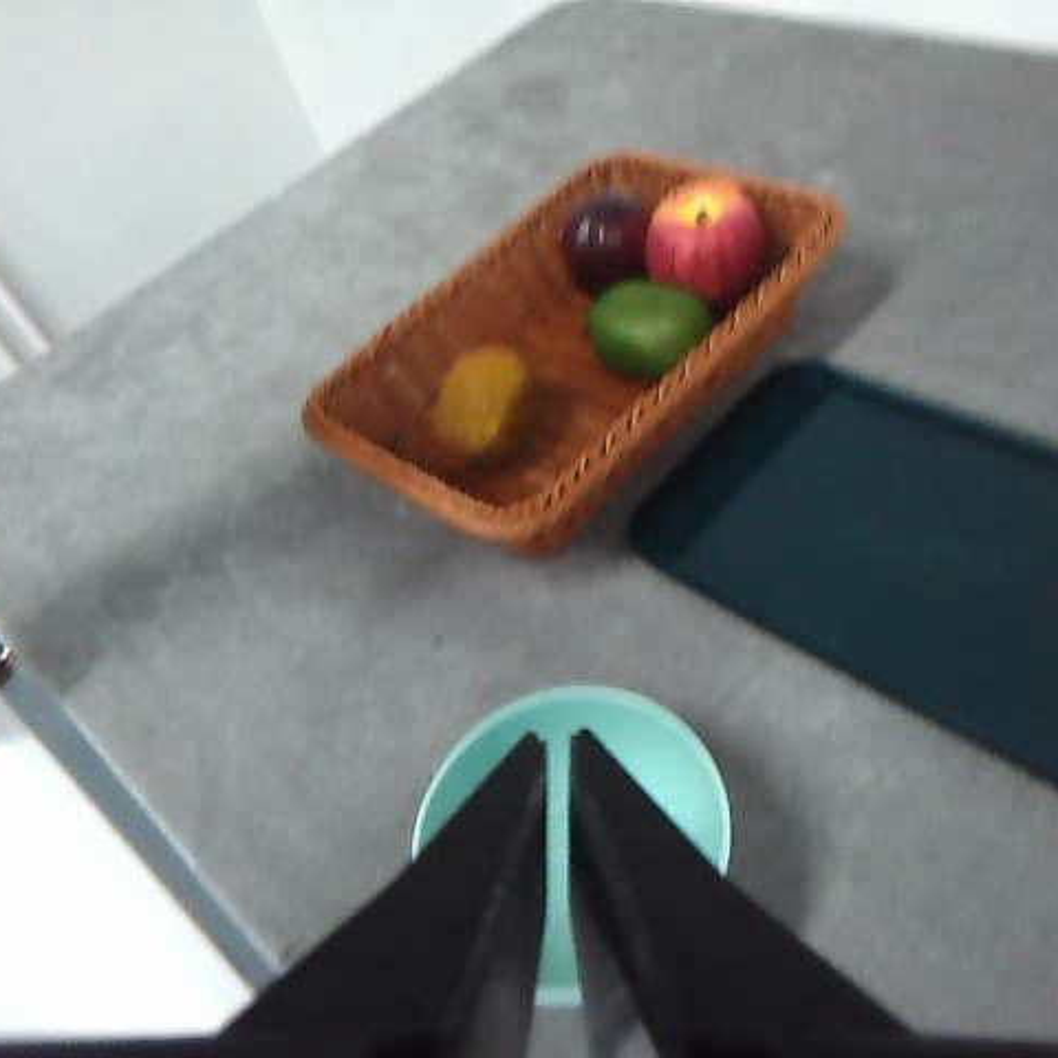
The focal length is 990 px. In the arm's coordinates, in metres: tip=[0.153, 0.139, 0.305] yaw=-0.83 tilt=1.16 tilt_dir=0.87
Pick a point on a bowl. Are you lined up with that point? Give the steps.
Bowl: at (686, 783)
Spot straight below the gripper: below the image
Gap right in the image ≈ -0.015 m
Gap up in the image ≈ 0.136 m
Image right, in the arm's axes = (cos(yaw), sin(yaw)) = (cos(-0.83), sin(-0.83)) = (0.675, -0.738)
Image up, in the arm's axes = (-sin(yaw), cos(yaw)) = (0.738, 0.675)
Move = gap right · image right + gap up · image up = -0.015 · (0.675, -0.738) + 0.136 · (0.738, 0.675) = (0.090, 0.103) m
Target = tip + move = (0.153, 0.139) + (0.090, 0.103) = (0.243, 0.242) m
Length of the move = √(0.090² + 0.103²) = 0.137 m
Lined up (within 0.02 m)? 0.137 ≥ 0.02, so no
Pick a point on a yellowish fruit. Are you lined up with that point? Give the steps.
Yellowish fruit: at (481, 402)
Spot straight below the gripper: below the image
Gap right in the image ≈ -0.102 m
Gap up in the image ≈ 0.356 m
Image right, in the arm's axes = (cos(yaw), sin(yaw)) = (cos(-0.83), sin(-0.83)) = (0.675, -0.738)
Image up, in the arm's axes = (-sin(yaw), cos(yaw)) = (0.738, 0.675)
Move = gap right · image right + gap up · image up = -0.102 · (0.675, -0.738) + 0.356 · (0.738, 0.675) = (0.194, 0.316) m
Target = tip + move = (0.153, 0.139) + (0.194, 0.316) = (0.347, 0.455) m
Length of the move = √(0.194² + 0.316²) = 0.371 m
Lined up (within 0.02 m)? 0.371 ≥ 0.02, so no
